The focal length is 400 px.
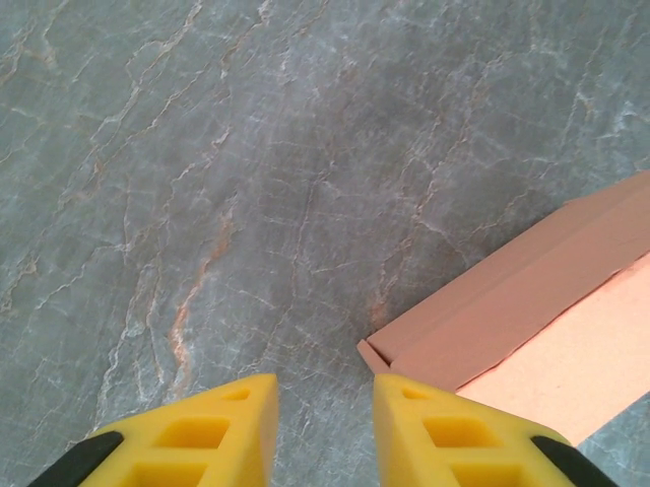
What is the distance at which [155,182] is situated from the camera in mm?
239

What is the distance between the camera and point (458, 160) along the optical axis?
0.817 feet

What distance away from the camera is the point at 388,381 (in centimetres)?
8.4

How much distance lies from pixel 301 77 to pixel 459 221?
0.135 meters

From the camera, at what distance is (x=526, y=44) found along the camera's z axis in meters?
0.266

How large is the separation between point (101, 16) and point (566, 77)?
0.307 meters

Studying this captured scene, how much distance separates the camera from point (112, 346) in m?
0.221

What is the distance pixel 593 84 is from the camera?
26.2cm

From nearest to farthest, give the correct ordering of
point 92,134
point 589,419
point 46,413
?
point 589,419 → point 46,413 → point 92,134

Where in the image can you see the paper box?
(529, 314)

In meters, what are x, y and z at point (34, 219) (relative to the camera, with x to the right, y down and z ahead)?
(-0.168, -0.015, 0.232)

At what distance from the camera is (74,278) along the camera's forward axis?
0.227 meters

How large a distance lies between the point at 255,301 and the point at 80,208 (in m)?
0.118

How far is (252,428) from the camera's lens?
6.7cm

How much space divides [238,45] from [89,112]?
102mm

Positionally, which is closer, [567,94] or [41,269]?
[41,269]

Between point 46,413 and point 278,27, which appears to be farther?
point 278,27

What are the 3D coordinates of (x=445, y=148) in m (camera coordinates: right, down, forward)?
(0.079, -0.060, 0.250)
